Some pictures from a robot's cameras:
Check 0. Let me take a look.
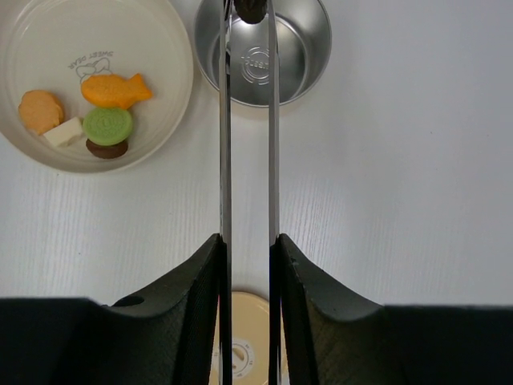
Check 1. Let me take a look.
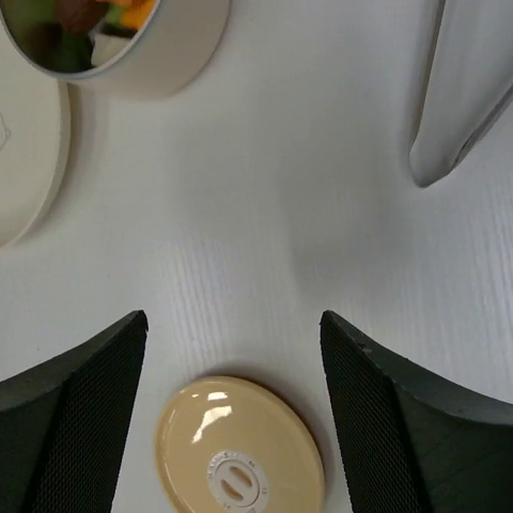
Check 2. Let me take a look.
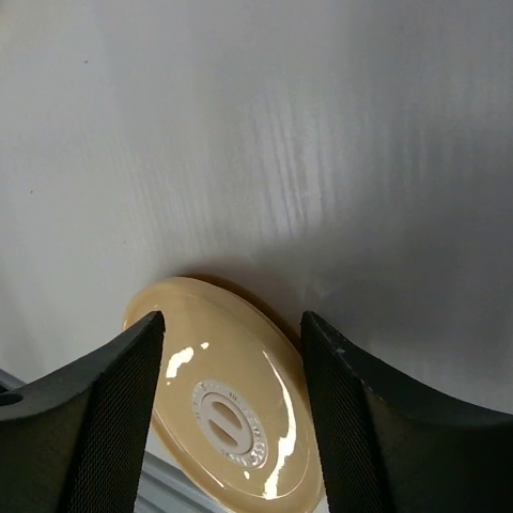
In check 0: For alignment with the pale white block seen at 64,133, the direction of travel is left.
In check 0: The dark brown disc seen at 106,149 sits 0.211 m from the gripper's fingertips.
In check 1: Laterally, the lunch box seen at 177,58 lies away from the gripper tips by 0.030 m to the left.
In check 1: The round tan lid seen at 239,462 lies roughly 0.156 m from the fingertips.
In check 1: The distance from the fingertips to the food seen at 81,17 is 0.207 m.
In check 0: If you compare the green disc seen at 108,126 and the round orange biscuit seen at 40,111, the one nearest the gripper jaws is the green disc.
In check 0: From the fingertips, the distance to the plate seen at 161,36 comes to 0.251 m.
